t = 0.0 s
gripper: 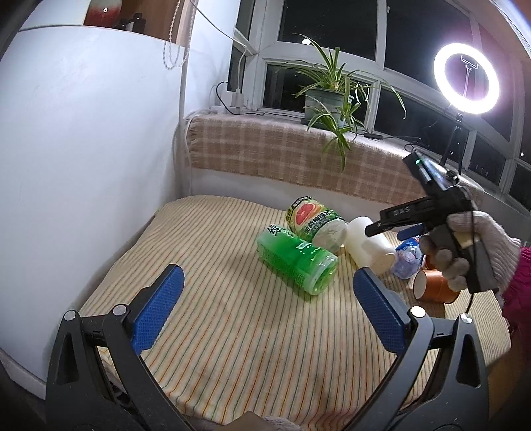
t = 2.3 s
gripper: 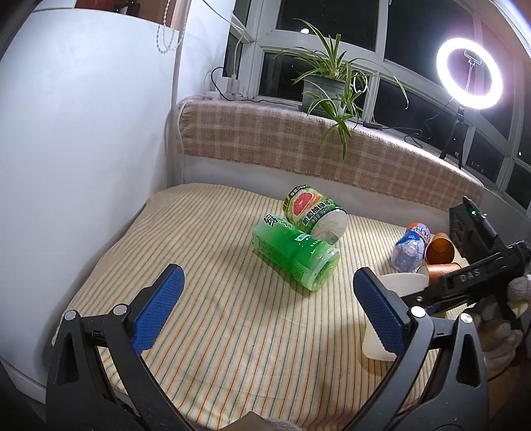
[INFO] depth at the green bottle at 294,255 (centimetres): 24.4
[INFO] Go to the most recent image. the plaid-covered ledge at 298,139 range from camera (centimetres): 41.6
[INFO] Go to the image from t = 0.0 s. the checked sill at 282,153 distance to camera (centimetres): 45.0
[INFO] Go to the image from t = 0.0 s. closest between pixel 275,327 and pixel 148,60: pixel 275,327
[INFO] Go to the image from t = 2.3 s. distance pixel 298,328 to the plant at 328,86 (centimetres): 53.1
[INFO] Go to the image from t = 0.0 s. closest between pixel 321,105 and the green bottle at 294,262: green bottle at 294,262
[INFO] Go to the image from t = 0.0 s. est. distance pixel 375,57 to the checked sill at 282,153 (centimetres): 101.1
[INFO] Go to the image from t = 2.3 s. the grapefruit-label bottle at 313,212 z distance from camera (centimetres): 29.4
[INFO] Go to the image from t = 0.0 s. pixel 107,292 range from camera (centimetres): 20.6
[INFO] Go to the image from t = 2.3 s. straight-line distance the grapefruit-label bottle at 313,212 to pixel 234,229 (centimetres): 13.8
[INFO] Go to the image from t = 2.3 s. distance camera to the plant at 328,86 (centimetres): 44.3
